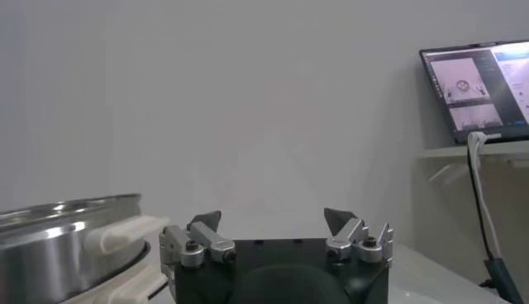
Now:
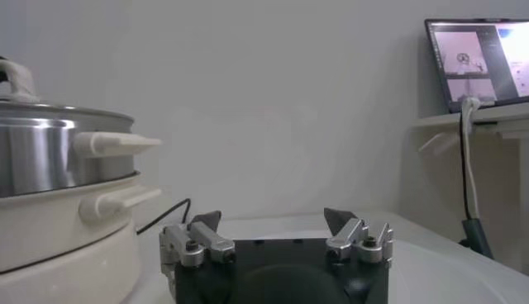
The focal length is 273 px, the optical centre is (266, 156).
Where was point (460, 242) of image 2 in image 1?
[484, 283]
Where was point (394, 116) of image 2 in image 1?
[400, 148]
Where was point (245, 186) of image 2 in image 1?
[256, 231]
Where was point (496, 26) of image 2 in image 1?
[491, 49]
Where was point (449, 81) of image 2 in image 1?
[451, 110]
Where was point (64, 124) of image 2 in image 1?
[75, 227]
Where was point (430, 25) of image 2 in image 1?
[425, 55]
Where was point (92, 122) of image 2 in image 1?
[102, 215]
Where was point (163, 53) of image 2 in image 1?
[166, 108]
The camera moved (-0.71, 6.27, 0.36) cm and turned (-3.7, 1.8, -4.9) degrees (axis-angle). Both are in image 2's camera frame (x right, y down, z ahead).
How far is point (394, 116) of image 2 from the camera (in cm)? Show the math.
Same point in image 1: (400, 148)
Lens distortion: small
Corrected for the turn = (400, 148) rotated by (3.7, -1.8, 4.9) degrees = (391, 142)
Parallax in y = 142 - 116 = 26 px
Pixels from centre = 142 - 156 = -14 px
Depth = (focal length * move down - pixels from centre * move ahead) / parallax = (273 * 6.27 - (-14) * 0.36) / 26 = (1711.71 - (-5.04)) / 26 = 1716.75 / 26 = 66.0 cm
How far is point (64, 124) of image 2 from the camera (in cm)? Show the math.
Same point in image 1: (75, 227)
Lens distortion: small
Corrected for the turn = (75, 227) rotated by (3.7, -1.8, 4.9) degrees = (60, 193)
Parallax in y = 193 - 124 = 69 px
Pixels from centre = 193 - 156 = 37 px
Depth = (focal length * move down - pixels from centre * move ahead) / parallax = (273 * 6.27 - 37 * 0.36) / 69 = (1711.71 - 13.32) / 69 = 1698.39 / 69 = 24.6 cm
